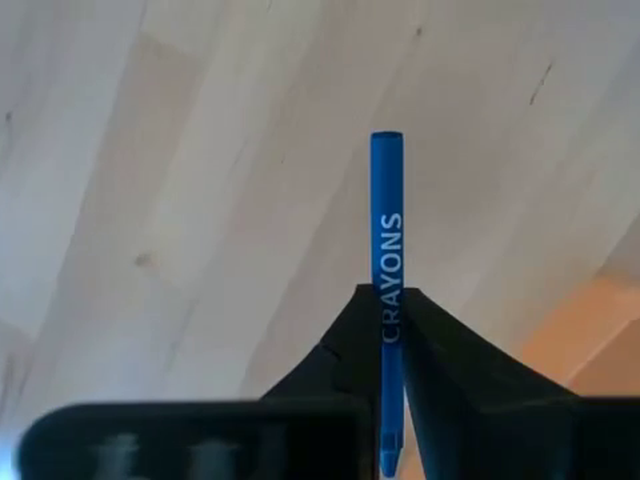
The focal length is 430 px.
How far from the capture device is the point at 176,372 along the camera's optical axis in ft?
0.94

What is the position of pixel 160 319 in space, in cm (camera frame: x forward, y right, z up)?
(28.1, -10.0, -5.0)

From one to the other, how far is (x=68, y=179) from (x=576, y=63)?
291 mm

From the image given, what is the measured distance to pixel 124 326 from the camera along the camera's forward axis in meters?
0.29

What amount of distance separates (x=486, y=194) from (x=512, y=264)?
3.9 cm

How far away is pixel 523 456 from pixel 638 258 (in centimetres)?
20.3

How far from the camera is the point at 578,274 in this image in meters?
0.21

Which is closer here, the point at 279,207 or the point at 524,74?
the point at 524,74

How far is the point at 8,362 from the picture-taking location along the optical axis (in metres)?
0.33

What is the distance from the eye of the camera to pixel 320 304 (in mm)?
249

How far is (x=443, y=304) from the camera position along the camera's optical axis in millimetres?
229

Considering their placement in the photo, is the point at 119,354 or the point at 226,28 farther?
the point at 119,354

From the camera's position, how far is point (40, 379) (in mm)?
321

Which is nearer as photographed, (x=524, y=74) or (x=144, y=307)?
(x=524, y=74)

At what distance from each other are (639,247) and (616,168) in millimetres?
40

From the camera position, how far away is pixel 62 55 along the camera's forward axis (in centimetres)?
26.4

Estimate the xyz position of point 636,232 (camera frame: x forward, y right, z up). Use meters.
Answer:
(0.196, 0.152, 0.004)
